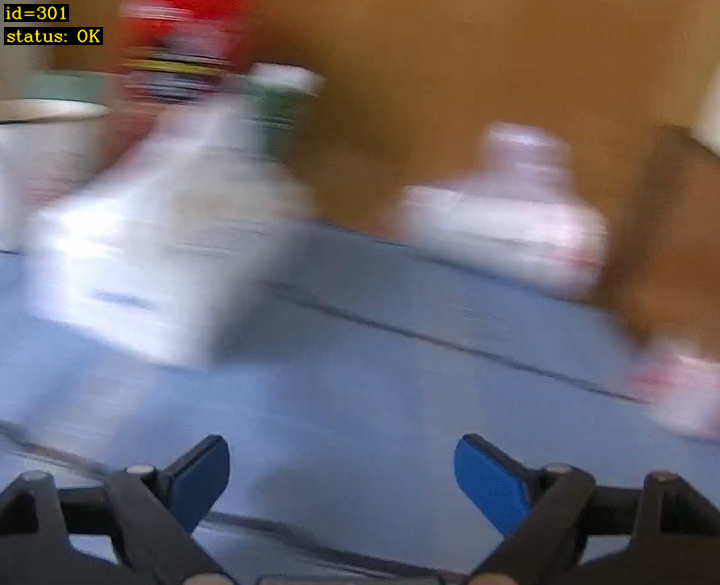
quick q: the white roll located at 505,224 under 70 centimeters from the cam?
yes
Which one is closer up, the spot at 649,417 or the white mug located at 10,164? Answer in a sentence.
Measured from the camera, the closer of the spot at 649,417 and the white mug located at 10,164 is the white mug located at 10,164.
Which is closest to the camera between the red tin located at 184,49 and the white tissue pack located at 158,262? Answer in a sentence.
Looking at the red tin located at 184,49 and the white tissue pack located at 158,262, what sits nearer the lens is the white tissue pack.
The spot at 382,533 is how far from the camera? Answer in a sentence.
Relative to the camera, the spot at 382,533 sits at a depth of 16.3 centimeters.
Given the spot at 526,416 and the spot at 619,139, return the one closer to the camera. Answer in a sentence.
Between the spot at 526,416 and the spot at 619,139, the one that comes first in depth is the spot at 526,416.
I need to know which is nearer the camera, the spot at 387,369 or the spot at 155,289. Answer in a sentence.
Between the spot at 387,369 and the spot at 155,289, the one that comes first in depth is the spot at 155,289.
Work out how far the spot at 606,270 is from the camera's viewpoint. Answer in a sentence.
In this image, the depth of the spot at 606,270 is roughly 48.6 centimeters.
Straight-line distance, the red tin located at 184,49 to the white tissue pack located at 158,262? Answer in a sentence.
A string stretched from the red tin located at 184,49 to the white tissue pack located at 158,262 would measure 21.7 centimeters.
